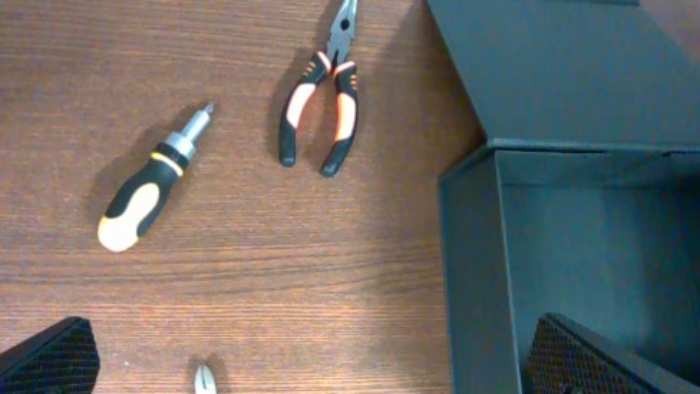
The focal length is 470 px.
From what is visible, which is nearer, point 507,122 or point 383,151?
point 507,122

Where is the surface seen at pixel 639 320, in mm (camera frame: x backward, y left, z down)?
(-362, -213, 91)

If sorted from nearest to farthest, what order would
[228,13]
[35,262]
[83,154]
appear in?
[35,262], [83,154], [228,13]

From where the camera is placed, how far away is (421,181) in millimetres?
354

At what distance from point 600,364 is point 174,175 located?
0.27 meters

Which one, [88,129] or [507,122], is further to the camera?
[88,129]

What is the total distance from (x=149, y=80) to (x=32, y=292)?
16.5cm

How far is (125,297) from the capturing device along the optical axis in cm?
29.7

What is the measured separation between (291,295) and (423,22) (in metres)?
0.24

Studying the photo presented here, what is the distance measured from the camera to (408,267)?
0.34 meters

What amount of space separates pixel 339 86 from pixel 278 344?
0.609 ft

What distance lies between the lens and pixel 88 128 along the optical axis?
31.5 cm

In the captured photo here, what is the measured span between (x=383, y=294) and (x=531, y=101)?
0.16 meters

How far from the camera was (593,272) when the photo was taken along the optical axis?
36.4cm

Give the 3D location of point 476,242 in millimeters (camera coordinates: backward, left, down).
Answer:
(-298, -78, 28)

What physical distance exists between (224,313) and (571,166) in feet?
0.83

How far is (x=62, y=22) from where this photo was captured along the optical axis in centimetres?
32.7

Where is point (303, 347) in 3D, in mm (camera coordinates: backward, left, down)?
(-313, 32, 100)

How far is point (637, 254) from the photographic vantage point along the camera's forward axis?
37.4cm

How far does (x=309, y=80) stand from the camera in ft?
1.10

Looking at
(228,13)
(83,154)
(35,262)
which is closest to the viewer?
(35,262)

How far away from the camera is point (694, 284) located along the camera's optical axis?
0.38 meters

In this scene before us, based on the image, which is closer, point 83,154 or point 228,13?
point 83,154
